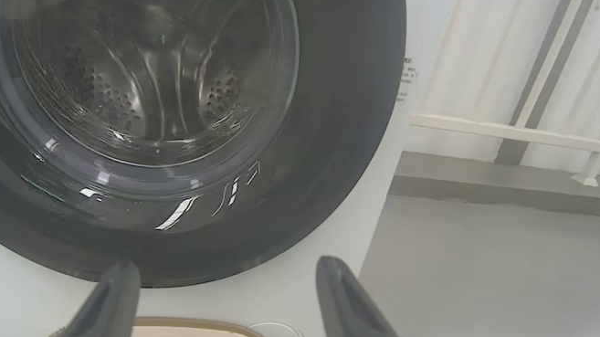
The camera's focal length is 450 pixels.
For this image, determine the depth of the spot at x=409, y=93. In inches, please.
about 21 inches
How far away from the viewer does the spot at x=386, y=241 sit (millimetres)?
about 1221 millimetres
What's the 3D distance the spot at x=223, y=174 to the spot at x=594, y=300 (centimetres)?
about 109 centimetres
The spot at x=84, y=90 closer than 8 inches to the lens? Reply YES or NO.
NO
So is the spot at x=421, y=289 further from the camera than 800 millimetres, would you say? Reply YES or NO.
YES
